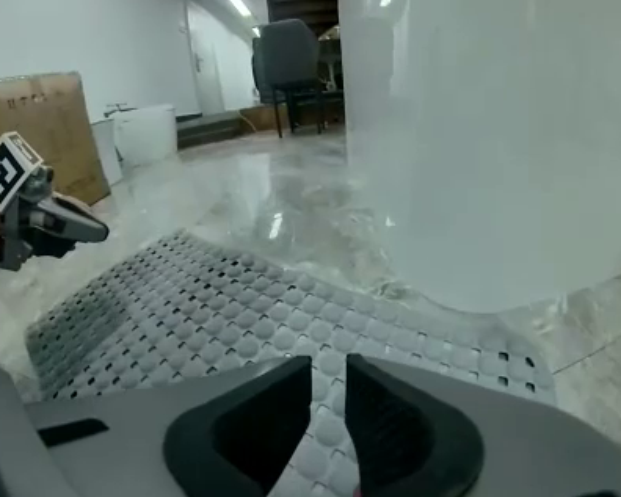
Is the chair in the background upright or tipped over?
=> The chair is upright.
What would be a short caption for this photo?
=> Gripper above a bumpy grey mat
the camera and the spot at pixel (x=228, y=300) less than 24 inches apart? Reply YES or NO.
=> YES
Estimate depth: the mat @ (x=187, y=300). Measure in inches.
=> 12.5
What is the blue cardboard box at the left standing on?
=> The cardboard box is brown, not blue, and it stands on the shiny floor.
